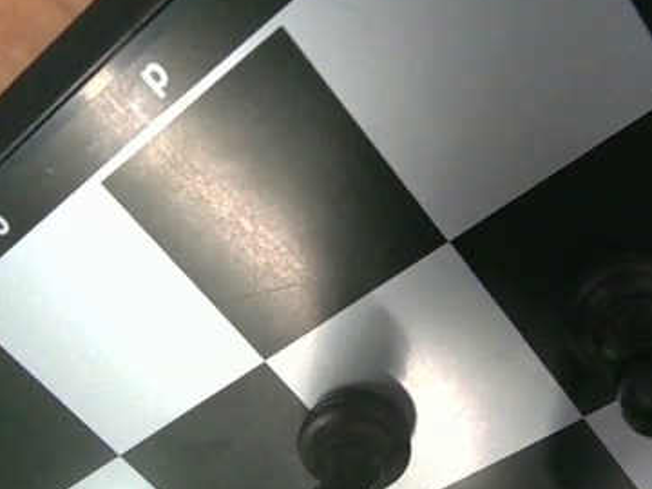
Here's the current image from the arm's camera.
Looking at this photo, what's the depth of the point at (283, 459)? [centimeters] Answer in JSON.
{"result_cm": 10.5}
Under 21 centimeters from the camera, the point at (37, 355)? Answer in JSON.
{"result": true}
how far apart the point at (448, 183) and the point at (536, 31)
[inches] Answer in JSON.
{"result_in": 0.8}
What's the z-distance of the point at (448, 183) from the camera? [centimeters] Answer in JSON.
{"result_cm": 8.4}
